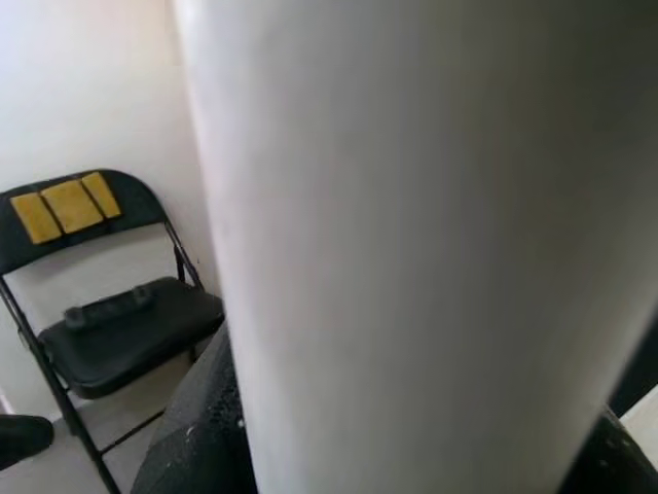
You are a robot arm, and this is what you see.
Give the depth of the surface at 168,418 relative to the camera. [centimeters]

about 7.0 cm

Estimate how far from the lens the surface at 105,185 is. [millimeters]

about 1015 mm

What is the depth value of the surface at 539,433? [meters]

about 0.061 m

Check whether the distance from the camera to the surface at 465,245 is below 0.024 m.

no

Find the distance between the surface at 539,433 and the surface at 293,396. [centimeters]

about 3.7 cm

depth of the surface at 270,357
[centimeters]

about 6.4 cm

